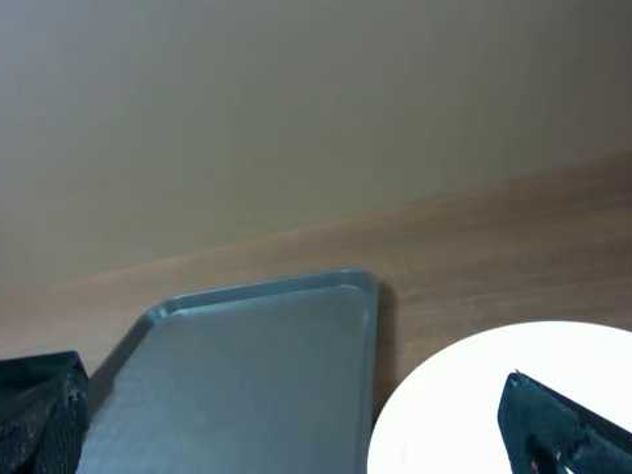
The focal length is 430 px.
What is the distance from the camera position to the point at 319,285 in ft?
1.57

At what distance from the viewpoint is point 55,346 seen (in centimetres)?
54.4

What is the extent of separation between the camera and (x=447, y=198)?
0.58 metres

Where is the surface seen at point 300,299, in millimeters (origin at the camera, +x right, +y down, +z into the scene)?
(-17, 69, 472)

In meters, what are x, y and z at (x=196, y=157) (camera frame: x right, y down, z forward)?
(-0.174, -0.116, 0.614)

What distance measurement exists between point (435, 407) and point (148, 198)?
0.53 meters

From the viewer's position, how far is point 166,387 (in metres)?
0.40

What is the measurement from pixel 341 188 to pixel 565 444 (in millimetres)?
544

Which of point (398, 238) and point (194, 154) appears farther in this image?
point (194, 154)

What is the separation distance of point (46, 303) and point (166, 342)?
0.35m

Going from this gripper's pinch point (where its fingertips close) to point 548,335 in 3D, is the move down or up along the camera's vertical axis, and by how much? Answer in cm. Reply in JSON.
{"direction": "down", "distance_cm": 3.2}

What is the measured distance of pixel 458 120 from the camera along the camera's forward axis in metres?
0.55

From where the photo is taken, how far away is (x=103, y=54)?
56.0 centimetres

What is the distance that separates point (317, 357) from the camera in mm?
383

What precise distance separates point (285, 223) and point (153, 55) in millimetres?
292

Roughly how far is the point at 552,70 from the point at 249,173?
0.40m

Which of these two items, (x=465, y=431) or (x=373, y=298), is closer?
(x=465, y=431)

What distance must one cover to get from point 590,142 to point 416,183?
21.2 centimetres

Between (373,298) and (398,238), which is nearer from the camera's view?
(373,298)

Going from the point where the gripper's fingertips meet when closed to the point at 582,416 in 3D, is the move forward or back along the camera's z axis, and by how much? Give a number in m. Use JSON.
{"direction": "back", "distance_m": 0.021}

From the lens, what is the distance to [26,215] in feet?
2.30

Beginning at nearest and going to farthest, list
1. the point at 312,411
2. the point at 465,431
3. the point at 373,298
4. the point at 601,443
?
the point at 601,443
the point at 465,431
the point at 312,411
the point at 373,298

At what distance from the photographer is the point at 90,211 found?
680 millimetres

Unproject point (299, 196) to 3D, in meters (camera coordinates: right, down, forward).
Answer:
(-0.025, -0.058, 0.622)

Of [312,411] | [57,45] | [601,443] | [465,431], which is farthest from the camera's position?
[57,45]

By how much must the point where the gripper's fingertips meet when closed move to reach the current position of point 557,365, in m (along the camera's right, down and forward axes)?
(0.161, 0.049, 0.188)

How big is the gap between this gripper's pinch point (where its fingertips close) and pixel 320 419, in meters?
0.25
